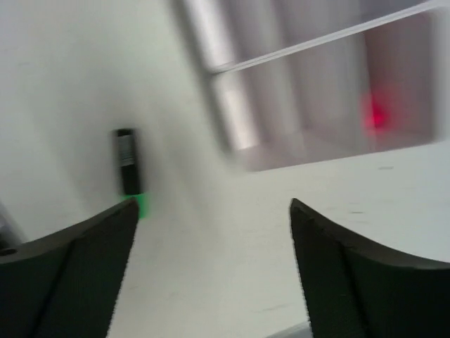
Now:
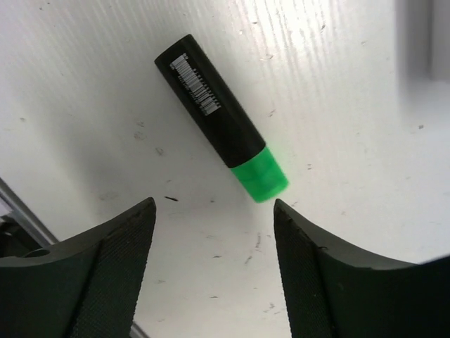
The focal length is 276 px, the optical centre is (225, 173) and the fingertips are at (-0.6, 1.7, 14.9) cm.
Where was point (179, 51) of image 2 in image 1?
[126, 133]
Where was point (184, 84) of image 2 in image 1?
[121, 148]
